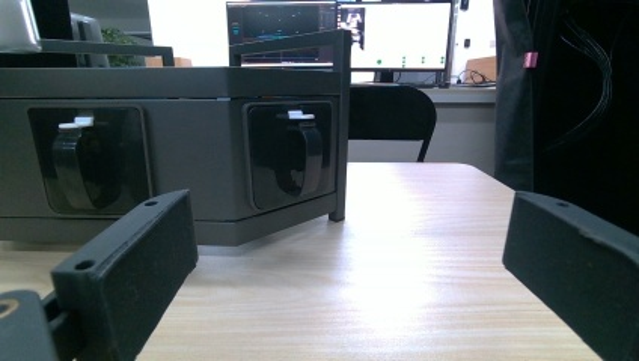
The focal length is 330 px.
Say which is nearer to the lens: point (366,271) or point (357,319). -> Point (357,319)
Which is more close to camera, point (342,20) or point (151,86)? -> Point (151,86)
Give me the difference in range between point (145,143) and point (205,334), the first being farther. -> 43 mm
depth from camera for point (62,291) -> 56 mm
Say how far point (145,143) is from point (151,86). -> 31 mm
